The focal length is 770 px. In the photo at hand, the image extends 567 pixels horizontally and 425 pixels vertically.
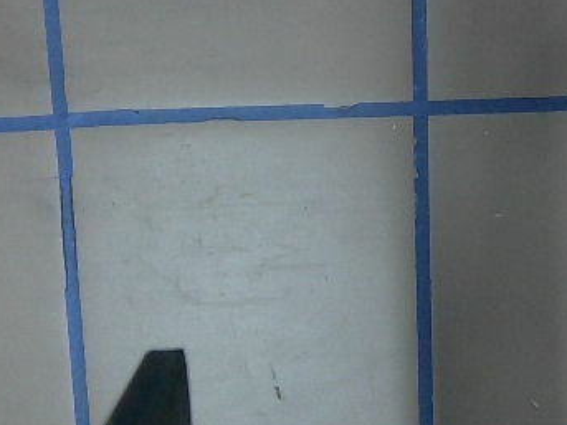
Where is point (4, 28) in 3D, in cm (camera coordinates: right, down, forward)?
(-18.2, -12.0, 52.2)

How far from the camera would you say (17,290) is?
1.807 ft

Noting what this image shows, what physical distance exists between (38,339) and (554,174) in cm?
36.8

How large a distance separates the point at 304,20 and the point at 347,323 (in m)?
0.20

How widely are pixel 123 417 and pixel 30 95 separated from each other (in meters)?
0.44

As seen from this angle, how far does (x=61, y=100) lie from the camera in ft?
1.72

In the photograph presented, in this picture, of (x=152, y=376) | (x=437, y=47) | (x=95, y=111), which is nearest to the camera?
(x=152, y=376)

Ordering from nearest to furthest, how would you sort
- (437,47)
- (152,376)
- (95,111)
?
(152,376)
(437,47)
(95,111)

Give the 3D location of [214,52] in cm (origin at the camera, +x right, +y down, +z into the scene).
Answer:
(-4.5, -10.5, 50.9)

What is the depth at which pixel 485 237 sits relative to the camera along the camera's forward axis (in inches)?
20.05

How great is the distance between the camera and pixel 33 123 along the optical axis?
530 mm

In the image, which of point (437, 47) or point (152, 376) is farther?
point (437, 47)

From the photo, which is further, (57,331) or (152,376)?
(57,331)

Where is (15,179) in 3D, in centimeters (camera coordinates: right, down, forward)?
(-17.8, -2.3, 53.8)

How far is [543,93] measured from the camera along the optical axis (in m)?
0.49

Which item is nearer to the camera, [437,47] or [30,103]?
[437,47]

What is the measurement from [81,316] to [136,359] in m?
0.05

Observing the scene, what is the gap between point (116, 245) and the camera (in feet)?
1.76

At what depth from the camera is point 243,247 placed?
52.9 cm

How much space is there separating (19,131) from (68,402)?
190 millimetres

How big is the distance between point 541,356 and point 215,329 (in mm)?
223

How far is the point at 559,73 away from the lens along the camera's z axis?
48.6cm

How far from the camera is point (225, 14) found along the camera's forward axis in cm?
50.4
